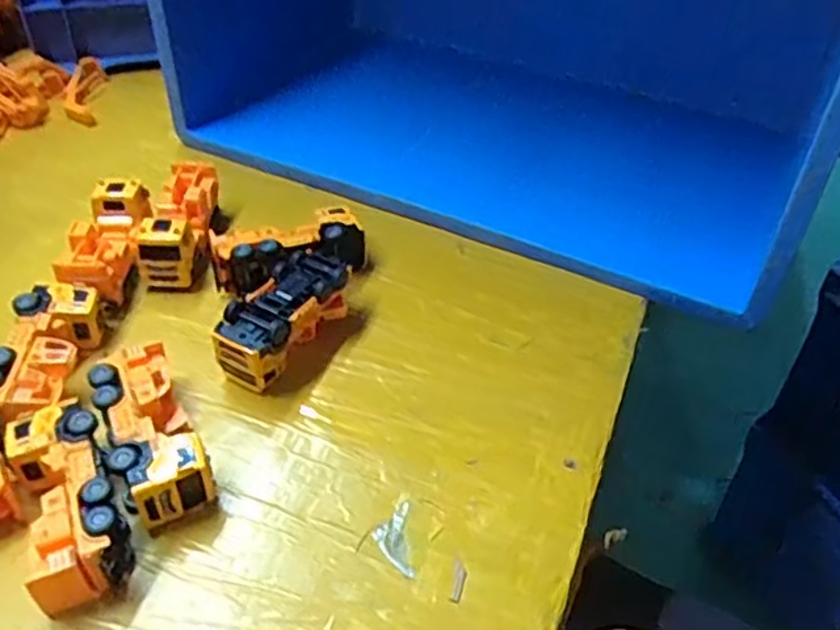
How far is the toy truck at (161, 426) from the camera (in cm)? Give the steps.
Endpoints: (117, 350), (185, 518)
True size ≈ 9.7 cm
Size in the image = √((185 − 117)² + (518 − 350)²) = 181 px
Focal length ≈ 760 px
Depth = focal length × true size ÷ size in the image = 760 × 9.7 ÷ 181 = 40.7 cm
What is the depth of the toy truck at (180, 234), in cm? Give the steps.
Endpoints: (184, 162), (163, 290)
True size ≈ 9.3 cm
Size in the image = √((184 − 163)² + (290 − 162)²) = 130 px
Depth = focal length × true size ÷ size in the image = 760 × 9.3 ÷ 130 = 54.4 cm
